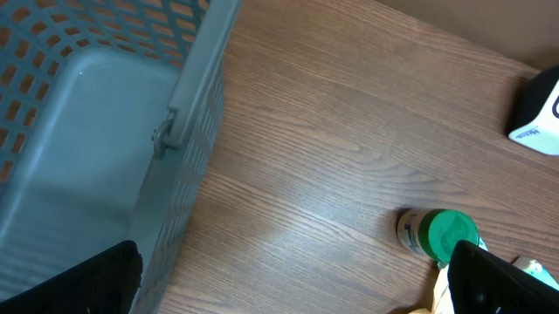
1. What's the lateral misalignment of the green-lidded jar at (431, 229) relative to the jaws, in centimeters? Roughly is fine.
Right: 16 centimeters.
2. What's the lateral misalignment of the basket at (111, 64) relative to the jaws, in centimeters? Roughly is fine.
Left: 25 centimeters.
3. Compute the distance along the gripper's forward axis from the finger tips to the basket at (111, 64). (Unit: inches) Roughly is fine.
15 inches.
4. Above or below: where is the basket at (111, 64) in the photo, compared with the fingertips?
Above.
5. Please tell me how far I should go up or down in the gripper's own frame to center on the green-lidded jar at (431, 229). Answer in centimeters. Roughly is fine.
Down: 12 centimeters.
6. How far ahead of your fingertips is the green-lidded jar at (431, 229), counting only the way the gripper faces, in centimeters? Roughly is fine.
16 centimeters.
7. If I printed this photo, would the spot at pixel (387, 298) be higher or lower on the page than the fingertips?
Lower.
